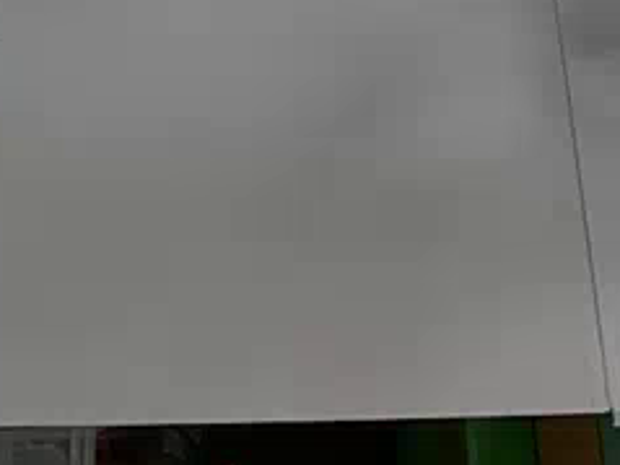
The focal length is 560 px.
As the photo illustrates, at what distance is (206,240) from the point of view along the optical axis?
41.6 centimetres

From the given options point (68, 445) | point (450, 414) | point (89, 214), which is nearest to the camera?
point (450, 414)

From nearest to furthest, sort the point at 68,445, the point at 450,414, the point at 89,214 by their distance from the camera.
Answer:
the point at 450,414
the point at 89,214
the point at 68,445

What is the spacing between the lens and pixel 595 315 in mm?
392

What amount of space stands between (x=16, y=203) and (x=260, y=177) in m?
0.197

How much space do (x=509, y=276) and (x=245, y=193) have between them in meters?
0.198

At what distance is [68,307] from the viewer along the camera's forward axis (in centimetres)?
41.0

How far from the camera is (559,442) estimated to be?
0.450m

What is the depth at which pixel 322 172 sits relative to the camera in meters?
0.423

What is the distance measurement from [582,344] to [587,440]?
0.234 feet

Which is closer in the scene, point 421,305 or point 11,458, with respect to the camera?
point 421,305

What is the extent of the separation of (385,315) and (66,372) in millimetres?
239

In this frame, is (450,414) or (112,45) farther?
(112,45)

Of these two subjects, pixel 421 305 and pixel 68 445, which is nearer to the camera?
pixel 421 305

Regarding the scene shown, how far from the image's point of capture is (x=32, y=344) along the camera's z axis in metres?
0.405

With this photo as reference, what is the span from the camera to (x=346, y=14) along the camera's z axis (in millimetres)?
453

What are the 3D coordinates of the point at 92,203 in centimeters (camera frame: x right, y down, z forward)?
(-17.1, -2.2, 42.7)

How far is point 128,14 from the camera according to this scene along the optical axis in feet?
1.532

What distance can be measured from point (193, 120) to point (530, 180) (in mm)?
254

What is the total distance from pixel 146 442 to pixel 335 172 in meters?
0.629

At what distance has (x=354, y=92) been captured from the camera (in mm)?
438

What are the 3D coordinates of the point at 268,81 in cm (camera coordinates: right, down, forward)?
(-3.4, -11.7, 44.3)

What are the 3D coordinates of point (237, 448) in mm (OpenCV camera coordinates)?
(-162, 476, 1202)
